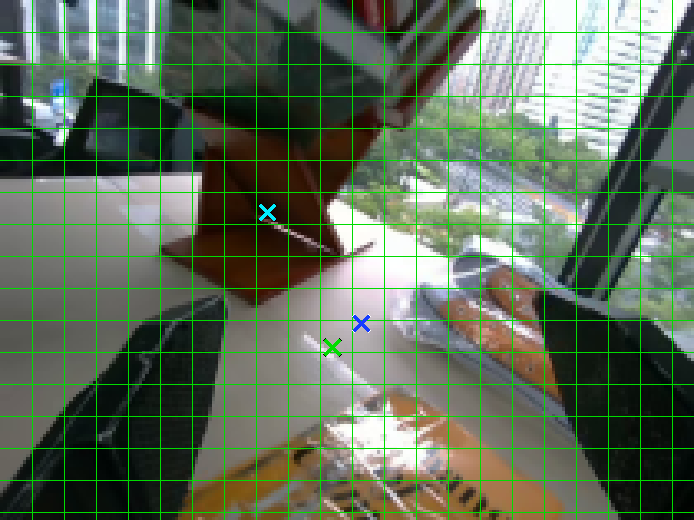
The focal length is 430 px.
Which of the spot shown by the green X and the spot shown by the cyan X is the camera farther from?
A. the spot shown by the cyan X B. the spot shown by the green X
A
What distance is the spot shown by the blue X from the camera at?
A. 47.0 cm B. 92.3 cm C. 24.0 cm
A
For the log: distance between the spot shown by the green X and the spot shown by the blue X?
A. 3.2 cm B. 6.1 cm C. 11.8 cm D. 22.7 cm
B
